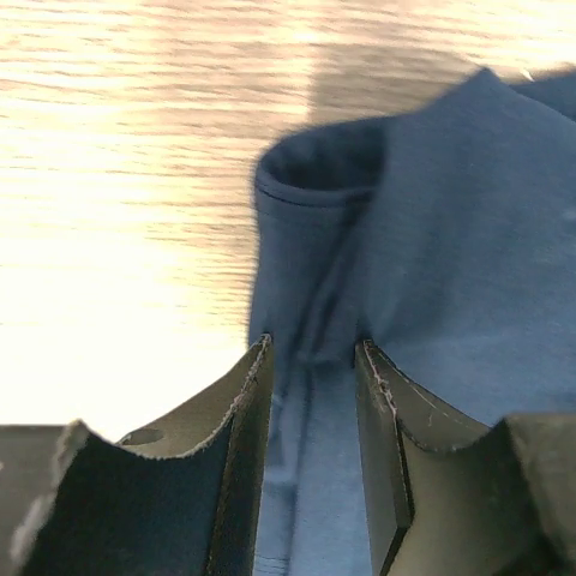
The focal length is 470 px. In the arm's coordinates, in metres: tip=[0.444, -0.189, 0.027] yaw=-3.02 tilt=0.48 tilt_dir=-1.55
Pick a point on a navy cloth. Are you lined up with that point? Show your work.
Navy cloth: pixel (498, 231)
Where the gripper would land: (316, 344)
Error right in the image ~ 0.053 m
Error up in the image ~ 0.038 m
Image right, in the arm's axes = (cos(yaw), sin(yaw)) = (cos(-3.02), sin(-3.02)) = (-0.993, -0.121)
Image up, in the arm's axes = (-sin(yaw), cos(yaw)) = (0.121, -0.993)
Move = error right * image right + error up * image up = 0.053 * (-0.993, -0.121) + 0.038 * (0.121, -0.993) = (-0.048, -0.044) m
New position = tip + move = (0.444, -0.189) + (-0.048, -0.044) = (0.396, -0.233) m
Length of the move = sqrt((-0.048)**2 + (-0.044)**2) = 0.065 m
Lined up (within 0.02 m)? 0.065 >= 0.02, so no
